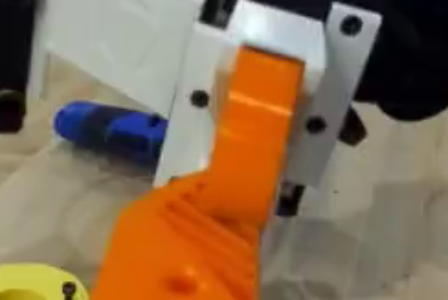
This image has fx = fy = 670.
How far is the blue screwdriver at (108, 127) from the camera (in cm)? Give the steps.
Actual size ≈ 4.3 cm
Edge pixels: (102, 153), (115, 105)
Apparent size = √((115 - 102)² + (153 - 105)²) = 50 px
Distance from the camera = focal length · actual size / apparent size = 670 · 4.3 / 50 = 57.6 cm
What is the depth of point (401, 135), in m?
0.647
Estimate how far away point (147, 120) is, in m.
0.555
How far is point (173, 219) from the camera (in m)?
0.180
